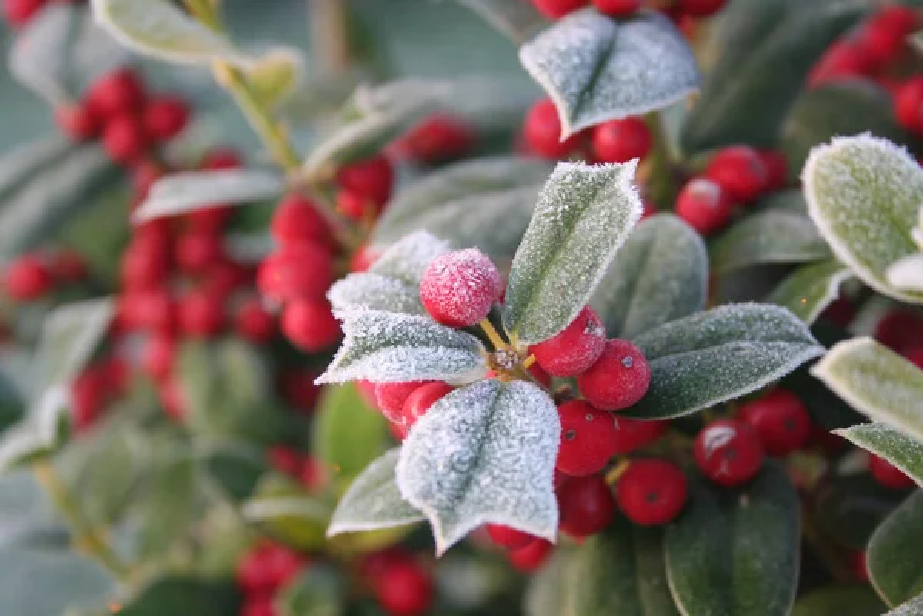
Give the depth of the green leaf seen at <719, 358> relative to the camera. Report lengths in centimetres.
Depth: 17.7 cm.

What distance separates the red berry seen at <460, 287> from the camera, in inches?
It's roughly 6.7 in from the lens.

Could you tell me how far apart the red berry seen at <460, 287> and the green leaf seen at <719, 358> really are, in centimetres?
Around 3.2 cm.

